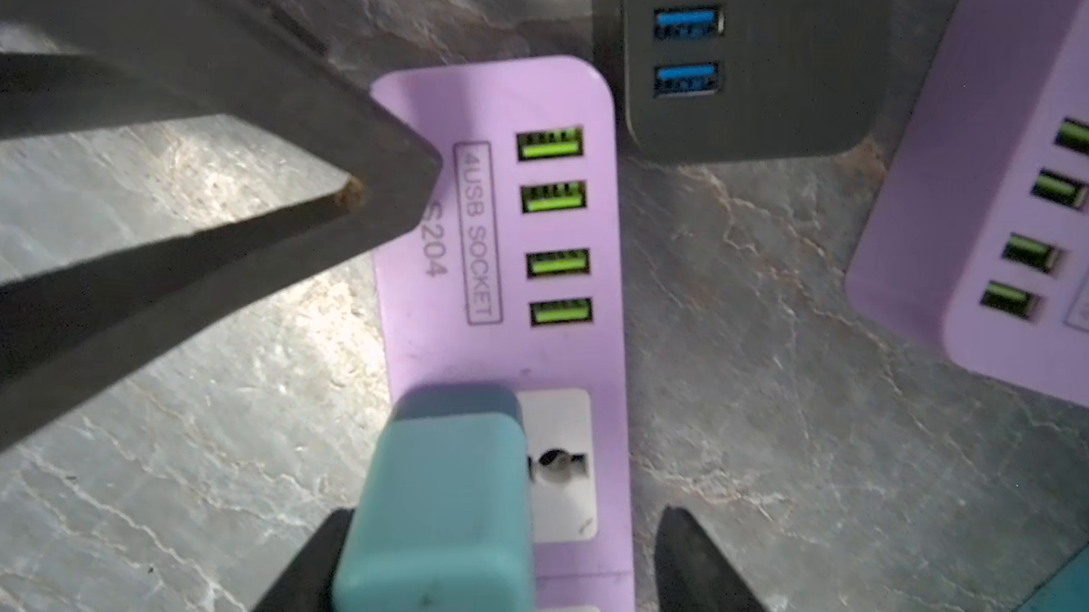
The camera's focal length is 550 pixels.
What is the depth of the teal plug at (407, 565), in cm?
7.3
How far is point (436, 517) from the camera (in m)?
0.08
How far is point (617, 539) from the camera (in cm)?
12.0
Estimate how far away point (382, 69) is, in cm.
13.1
